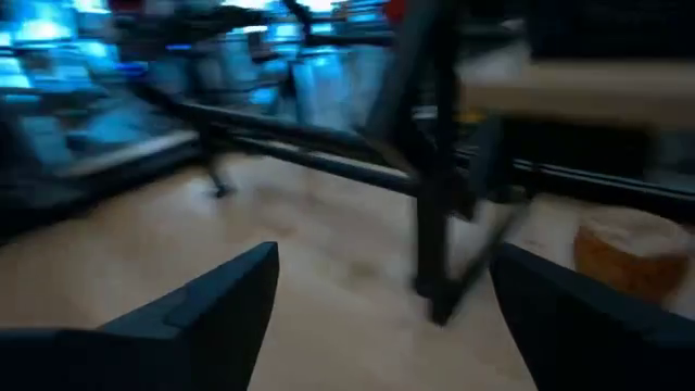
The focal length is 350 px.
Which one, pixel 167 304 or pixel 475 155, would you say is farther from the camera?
pixel 475 155

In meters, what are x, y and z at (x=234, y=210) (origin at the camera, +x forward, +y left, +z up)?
(0.386, 0.127, -0.014)

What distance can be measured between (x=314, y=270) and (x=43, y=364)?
253 mm

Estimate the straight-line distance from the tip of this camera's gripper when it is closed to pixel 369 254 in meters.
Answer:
0.189

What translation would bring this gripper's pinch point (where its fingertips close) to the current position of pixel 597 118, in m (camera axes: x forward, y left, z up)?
(0.018, -0.080, 0.047)

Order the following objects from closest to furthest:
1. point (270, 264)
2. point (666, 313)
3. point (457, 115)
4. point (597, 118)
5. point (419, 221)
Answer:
point (666, 313)
point (270, 264)
point (597, 118)
point (457, 115)
point (419, 221)

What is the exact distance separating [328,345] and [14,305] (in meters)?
0.267

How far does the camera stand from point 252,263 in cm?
8.7

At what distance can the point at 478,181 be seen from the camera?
10.80 inches

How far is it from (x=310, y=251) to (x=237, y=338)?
0.760ft

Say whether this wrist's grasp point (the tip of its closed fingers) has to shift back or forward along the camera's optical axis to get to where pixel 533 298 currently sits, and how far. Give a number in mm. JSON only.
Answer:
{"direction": "back", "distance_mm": 26}

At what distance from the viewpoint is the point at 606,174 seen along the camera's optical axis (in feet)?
1.072

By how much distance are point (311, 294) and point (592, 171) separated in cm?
28.6

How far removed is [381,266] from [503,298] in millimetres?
187

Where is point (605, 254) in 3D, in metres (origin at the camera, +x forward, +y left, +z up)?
(0.222, -0.162, -0.036)

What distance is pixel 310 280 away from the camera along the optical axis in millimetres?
275

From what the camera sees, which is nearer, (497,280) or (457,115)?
(497,280)

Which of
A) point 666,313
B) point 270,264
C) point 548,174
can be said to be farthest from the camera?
point 548,174

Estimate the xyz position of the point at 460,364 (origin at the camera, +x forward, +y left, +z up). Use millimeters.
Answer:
(200, -63, -95)

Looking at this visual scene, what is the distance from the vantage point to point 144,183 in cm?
47.5

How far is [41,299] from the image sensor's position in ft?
0.944

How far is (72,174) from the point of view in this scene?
1.429ft

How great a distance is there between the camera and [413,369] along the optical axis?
0.200 m

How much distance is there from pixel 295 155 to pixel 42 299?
24.5cm

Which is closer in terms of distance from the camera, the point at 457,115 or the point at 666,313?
the point at 666,313

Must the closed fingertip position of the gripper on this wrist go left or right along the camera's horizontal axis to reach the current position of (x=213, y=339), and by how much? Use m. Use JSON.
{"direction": "left", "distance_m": 0.037}

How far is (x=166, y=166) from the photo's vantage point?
49.6 centimetres
